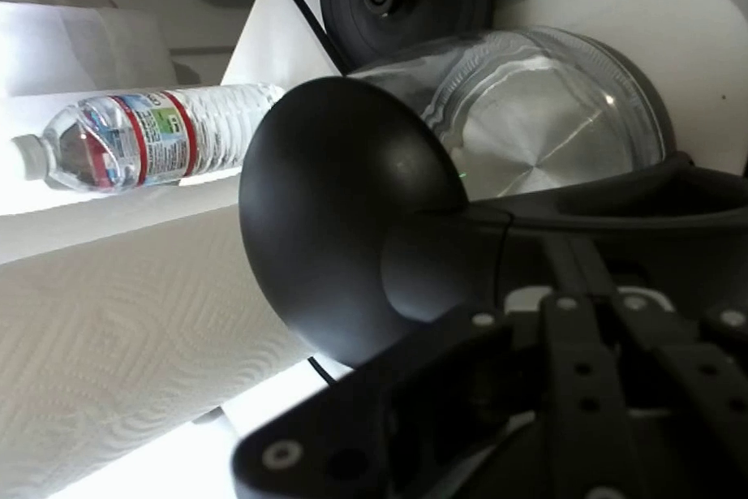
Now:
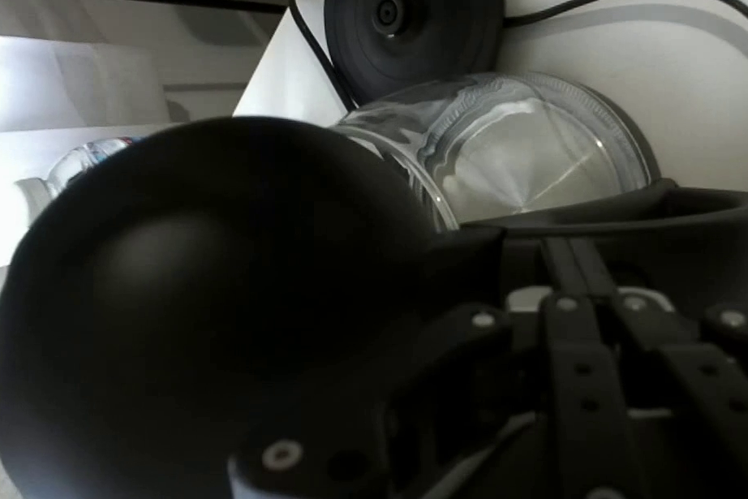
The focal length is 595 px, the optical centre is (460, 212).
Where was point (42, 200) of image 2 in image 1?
[38, 157]
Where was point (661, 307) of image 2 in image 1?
on the gripper
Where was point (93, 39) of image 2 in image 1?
[100, 4]
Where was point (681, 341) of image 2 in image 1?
on the gripper
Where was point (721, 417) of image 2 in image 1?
on the gripper
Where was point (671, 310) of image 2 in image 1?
on the gripper
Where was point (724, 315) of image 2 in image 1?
on the gripper
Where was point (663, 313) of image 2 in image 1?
on the gripper
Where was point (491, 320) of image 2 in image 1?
on the gripper
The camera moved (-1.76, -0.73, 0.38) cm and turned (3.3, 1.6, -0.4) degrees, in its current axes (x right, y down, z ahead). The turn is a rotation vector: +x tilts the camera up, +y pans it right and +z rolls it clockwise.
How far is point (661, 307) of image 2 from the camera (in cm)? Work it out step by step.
Match in image 1: it moves with the camera, so can't triangulate
Depth ≈ 12.7 cm
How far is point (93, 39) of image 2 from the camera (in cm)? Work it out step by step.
Match in image 1: (100, 4)
Lens distortion: small
Without the rotation = (100, 4) rotated by (-3.3, -1.6, 0.4) degrees = (85, 36)
Disparity in x = 85 - 93 = -8 px, too small to triangulate
Depth ≈ 117.3 cm
